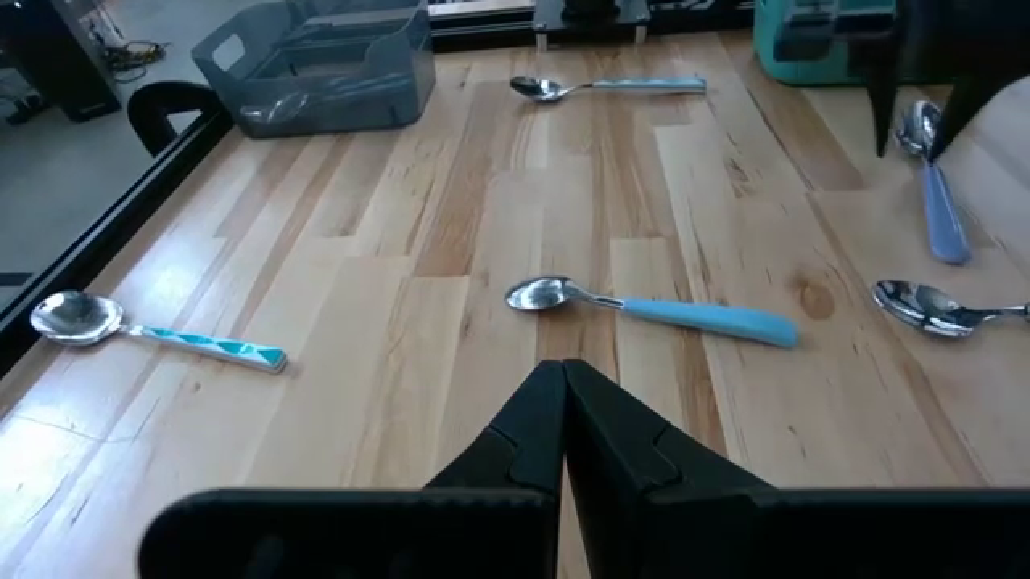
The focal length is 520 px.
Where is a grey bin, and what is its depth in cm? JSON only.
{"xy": [316, 60], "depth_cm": 59.0}
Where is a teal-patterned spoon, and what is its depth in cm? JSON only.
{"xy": [153, 328], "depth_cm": 32.5}
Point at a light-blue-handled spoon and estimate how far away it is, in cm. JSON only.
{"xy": [654, 306], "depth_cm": 28.3}
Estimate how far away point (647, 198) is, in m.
0.363
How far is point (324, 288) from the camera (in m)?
0.333
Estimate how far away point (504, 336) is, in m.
0.290
